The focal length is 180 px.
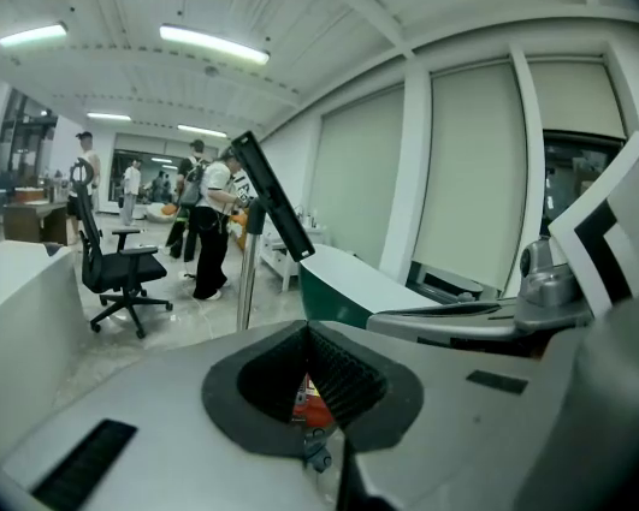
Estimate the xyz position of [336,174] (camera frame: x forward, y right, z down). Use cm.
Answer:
(232.7, 24.3, -109.7)

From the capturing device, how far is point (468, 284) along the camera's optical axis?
1.547 metres

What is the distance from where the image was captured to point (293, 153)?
2915mm

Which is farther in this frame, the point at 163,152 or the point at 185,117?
the point at 163,152

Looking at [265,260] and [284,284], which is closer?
[284,284]

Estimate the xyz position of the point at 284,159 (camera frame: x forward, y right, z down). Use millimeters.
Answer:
(3157, -662, -1857)

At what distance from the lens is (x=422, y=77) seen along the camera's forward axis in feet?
3.571

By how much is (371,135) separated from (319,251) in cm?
150.8

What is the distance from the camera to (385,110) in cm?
163.1

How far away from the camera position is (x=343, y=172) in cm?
222.0

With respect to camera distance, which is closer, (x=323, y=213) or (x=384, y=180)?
(x=384, y=180)

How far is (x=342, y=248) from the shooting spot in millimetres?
2280

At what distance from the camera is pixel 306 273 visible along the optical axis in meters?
1.283

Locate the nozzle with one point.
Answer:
[272,197]

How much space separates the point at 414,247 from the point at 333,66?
241.5cm

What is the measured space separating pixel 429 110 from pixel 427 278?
171.6 centimetres

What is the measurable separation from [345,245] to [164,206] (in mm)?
5459

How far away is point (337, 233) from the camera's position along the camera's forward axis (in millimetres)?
2338
